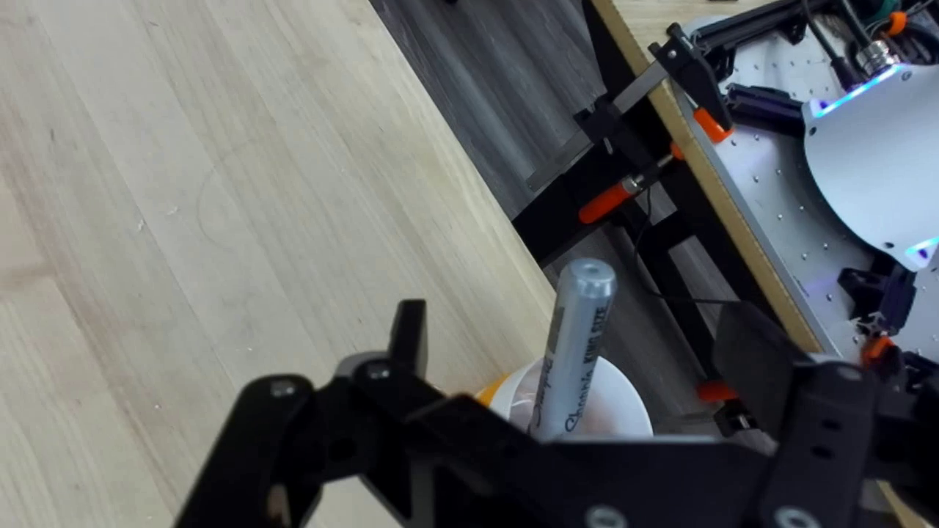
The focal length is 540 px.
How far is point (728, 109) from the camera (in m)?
0.483
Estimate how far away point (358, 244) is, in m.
0.304
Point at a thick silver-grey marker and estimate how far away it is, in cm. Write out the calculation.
Location: (588, 276)
Opposite edges: (546, 344), (597, 357)
Apparent size = √((597 − 546)² + (357 − 344)²) = 53 px
Real size ≈ 2.0 cm
Distance = focal length × real size / apparent size = 540 × 2.0 / 53 = 20.4 cm
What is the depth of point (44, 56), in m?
0.272
